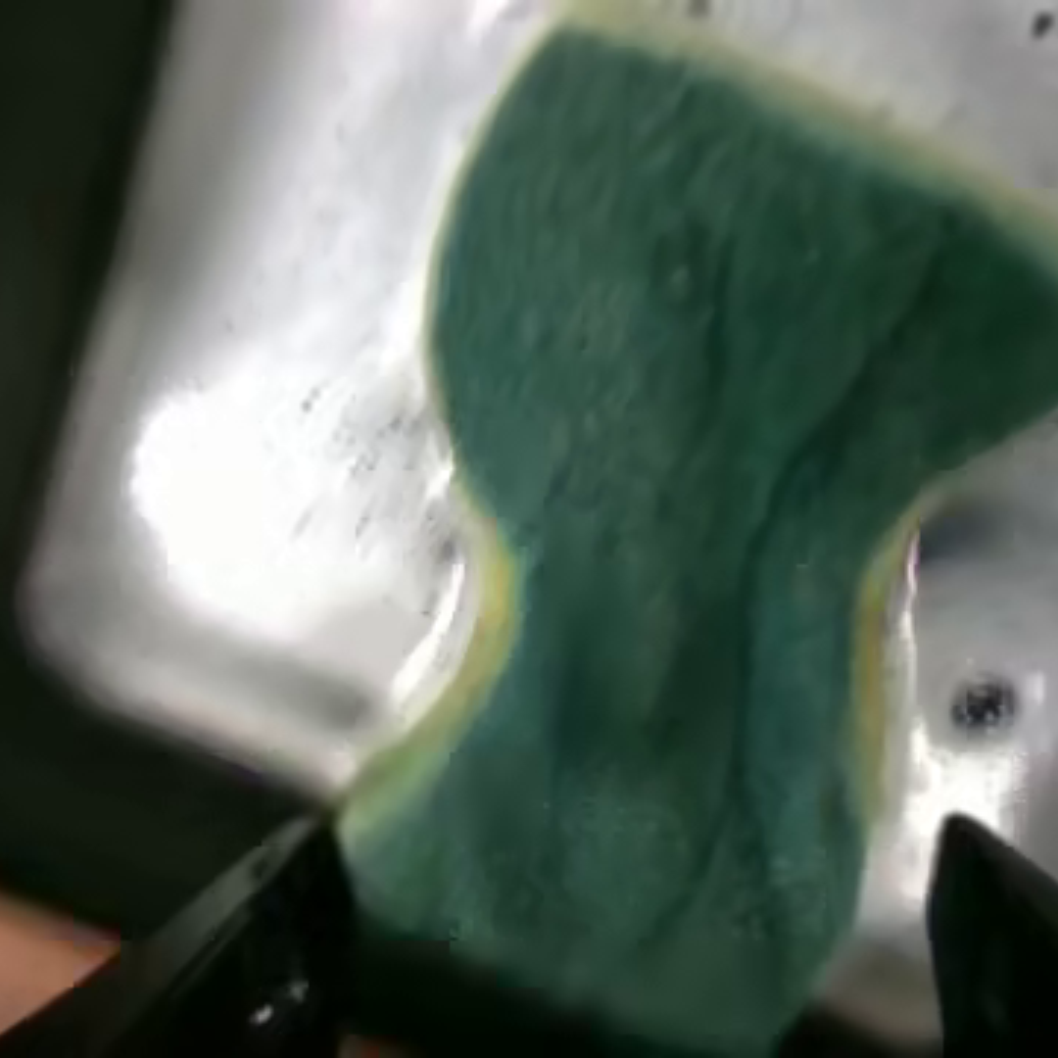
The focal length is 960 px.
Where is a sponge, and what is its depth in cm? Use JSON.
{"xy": [759, 318], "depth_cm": 10.9}
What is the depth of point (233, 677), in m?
0.148
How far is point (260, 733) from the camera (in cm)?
15.3
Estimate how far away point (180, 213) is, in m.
0.118
